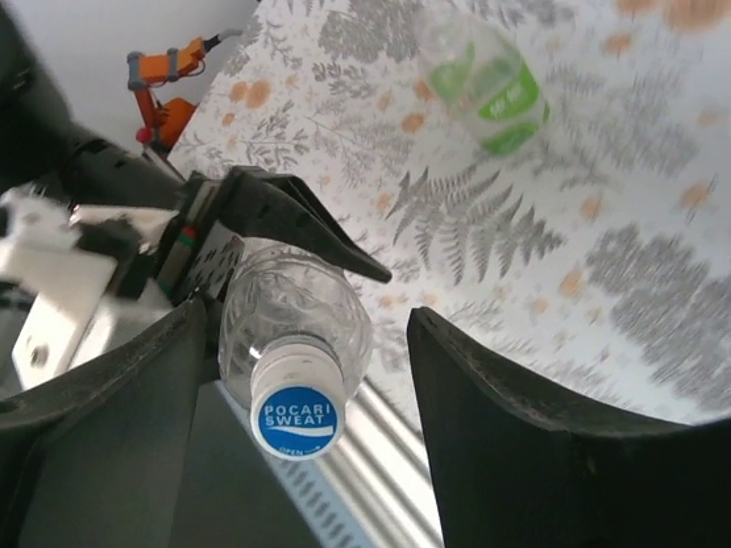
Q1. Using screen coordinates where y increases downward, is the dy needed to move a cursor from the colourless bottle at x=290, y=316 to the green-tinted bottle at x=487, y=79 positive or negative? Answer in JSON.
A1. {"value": "negative"}

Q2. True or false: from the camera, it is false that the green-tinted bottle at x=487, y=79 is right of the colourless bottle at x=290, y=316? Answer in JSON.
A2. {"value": "false"}

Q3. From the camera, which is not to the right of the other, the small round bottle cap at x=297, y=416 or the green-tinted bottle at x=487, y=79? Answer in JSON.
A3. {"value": "the small round bottle cap"}

